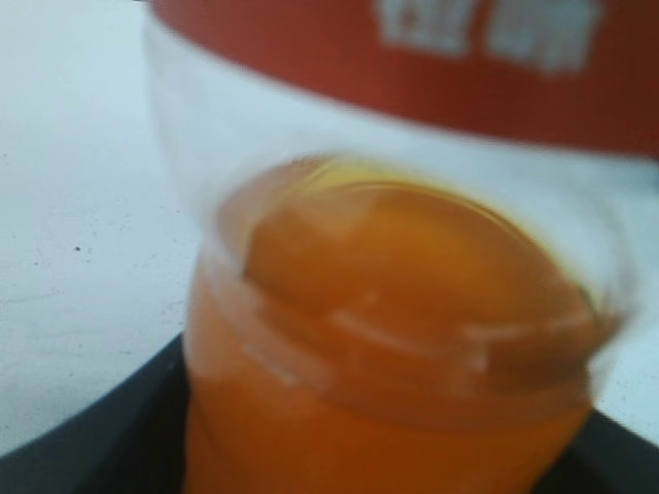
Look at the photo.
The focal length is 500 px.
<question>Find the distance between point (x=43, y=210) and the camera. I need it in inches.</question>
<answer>around 7.1 inches</answer>
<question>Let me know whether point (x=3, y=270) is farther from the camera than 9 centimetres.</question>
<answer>yep</answer>
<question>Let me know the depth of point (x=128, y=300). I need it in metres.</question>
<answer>around 0.150 metres</answer>
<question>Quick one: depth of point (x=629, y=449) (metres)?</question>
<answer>around 0.072 metres</answer>
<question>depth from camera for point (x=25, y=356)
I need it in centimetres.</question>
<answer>around 13.2 centimetres</answer>
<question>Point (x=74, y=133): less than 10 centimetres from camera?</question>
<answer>nope</answer>
